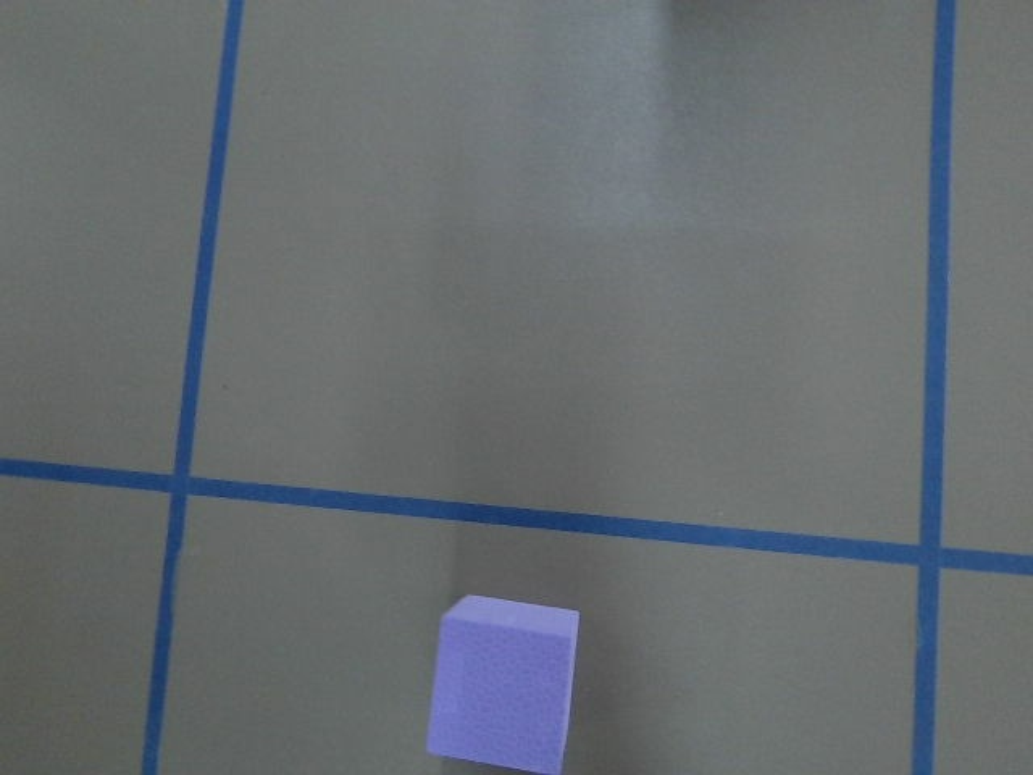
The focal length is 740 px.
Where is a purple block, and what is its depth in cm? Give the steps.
Location: (504, 678)
Opposite edges: (436, 677), (571, 692)
Size in the image = sqrt((571 - 436)**2 + (692 - 677)**2) = 136 px
Physical size ~ 6.1 cm
Depth = focal length * physical size / size in the image = 740 * 6.1 / 136 = 33.2 cm
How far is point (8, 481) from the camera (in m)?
0.437
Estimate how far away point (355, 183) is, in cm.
42.7
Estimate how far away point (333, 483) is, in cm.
41.3
